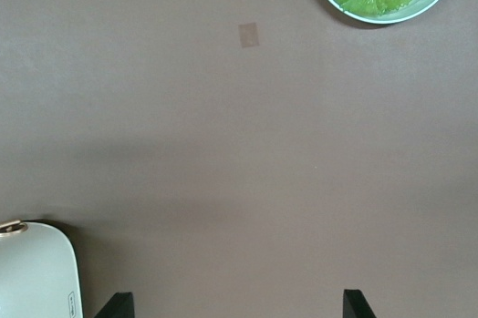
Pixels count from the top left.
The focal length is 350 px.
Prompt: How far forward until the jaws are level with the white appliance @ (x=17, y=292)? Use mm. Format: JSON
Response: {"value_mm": 231}

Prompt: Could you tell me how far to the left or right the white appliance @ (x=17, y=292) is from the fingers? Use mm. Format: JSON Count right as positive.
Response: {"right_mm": -273}

